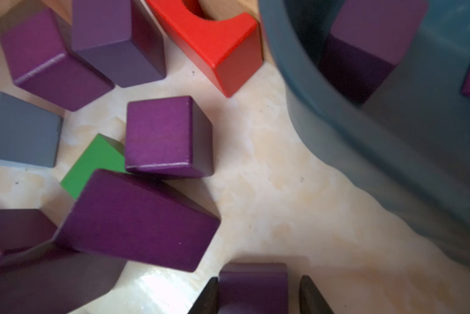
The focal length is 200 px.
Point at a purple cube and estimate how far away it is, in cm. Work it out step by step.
Location: (252, 288)
Edges: (218, 306), (288, 307)
Apparent size = sqrt((288 - 218)^2 + (307 - 306)^2) = 70 px
Actual size ≈ 2.9 cm
Distance from the camera = focal length * actual size / apparent size = 200 * 2.9 / 70 = 8.3 cm
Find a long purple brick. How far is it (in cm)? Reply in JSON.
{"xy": [116, 40], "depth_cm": 9.2}
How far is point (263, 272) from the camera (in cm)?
8.6
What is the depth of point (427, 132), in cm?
10.1
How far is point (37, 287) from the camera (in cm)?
6.5
